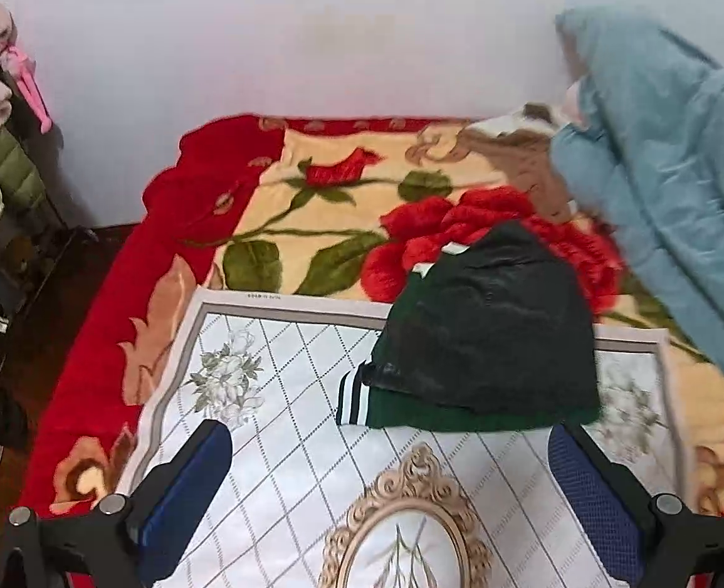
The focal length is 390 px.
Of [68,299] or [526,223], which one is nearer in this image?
[526,223]

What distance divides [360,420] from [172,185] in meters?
0.702

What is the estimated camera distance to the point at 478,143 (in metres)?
0.837

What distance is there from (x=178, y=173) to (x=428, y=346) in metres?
0.757

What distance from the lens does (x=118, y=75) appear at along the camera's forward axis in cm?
93.4

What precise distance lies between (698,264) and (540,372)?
37.1cm

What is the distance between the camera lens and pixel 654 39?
47.2 centimetres

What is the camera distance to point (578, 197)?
2.162ft

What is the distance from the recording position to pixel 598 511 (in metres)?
0.073

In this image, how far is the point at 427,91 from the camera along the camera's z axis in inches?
35.47

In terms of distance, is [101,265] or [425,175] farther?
[101,265]

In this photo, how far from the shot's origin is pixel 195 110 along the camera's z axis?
104.0 centimetres

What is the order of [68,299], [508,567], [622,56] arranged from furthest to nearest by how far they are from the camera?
[68,299]
[622,56]
[508,567]

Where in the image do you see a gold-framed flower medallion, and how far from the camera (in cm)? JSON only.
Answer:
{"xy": [403, 584], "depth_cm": 33.2}

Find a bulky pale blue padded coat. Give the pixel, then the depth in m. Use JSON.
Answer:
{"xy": [718, 223], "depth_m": 0.418}

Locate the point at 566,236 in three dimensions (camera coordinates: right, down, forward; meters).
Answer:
(0.382, -0.112, 0.638)

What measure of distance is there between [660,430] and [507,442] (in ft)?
0.859

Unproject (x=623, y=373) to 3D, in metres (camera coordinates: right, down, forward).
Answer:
(0.397, 0.119, 0.475)

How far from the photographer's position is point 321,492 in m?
0.428
